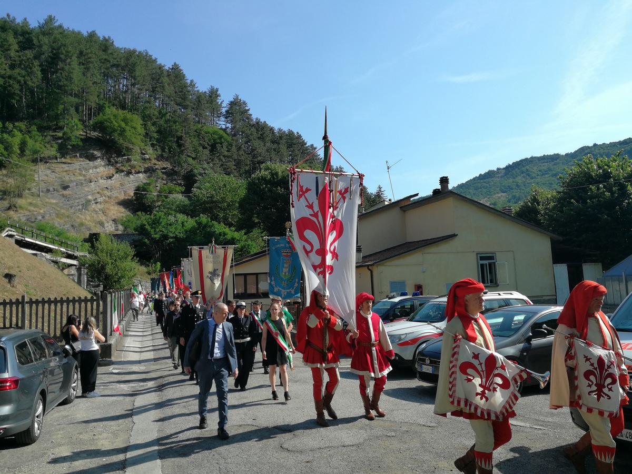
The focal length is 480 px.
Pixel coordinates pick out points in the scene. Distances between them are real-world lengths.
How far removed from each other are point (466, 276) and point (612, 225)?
52.8 feet

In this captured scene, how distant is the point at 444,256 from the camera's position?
23688 mm

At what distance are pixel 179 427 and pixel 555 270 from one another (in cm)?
2625

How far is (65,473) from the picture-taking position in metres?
5.13

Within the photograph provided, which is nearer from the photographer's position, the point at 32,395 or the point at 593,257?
the point at 32,395

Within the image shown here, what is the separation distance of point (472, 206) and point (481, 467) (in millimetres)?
21983

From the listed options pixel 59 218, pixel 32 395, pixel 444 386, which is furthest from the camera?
pixel 59 218

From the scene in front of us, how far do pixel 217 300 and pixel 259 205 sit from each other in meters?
38.2

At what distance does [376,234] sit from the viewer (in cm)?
2773

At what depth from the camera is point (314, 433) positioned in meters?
6.12

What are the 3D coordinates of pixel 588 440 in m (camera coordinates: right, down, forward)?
(2.53, 1.89, 4.41)

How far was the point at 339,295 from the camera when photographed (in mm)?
6887

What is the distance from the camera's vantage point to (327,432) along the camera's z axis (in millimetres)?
6133

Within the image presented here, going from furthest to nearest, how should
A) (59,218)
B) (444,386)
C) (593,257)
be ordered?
(59,218)
(593,257)
(444,386)

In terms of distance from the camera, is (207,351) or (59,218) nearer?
(207,351)

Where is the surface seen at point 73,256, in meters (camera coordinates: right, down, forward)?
(-25.48, 2.02, 49.94)

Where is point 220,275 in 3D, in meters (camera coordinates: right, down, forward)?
(-2.82, 1.14, 14.01)

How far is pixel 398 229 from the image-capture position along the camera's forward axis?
28344mm

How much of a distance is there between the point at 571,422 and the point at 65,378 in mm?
7825

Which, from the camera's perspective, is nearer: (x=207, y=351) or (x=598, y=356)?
(x=598, y=356)

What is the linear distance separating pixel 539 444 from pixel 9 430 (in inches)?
245

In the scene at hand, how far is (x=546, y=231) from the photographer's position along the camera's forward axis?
83.1 ft

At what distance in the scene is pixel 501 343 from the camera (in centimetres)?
821
